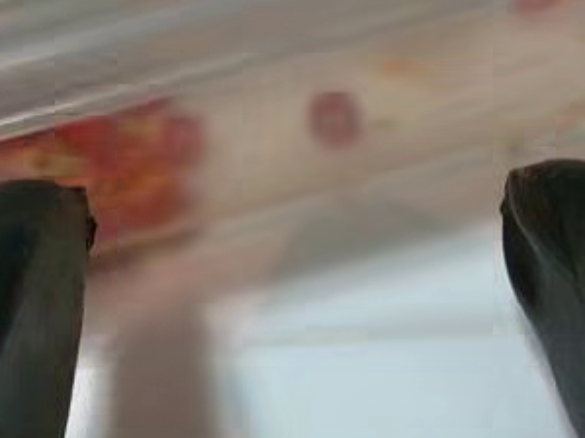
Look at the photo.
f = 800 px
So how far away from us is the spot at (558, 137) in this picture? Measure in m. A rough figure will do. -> ~0.13 m
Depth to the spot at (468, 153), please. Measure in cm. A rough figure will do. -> ~14 cm
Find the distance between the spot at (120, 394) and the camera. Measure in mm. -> ~117 mm
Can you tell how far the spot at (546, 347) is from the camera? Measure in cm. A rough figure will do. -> ~10 cm
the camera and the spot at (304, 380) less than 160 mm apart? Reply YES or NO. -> YES
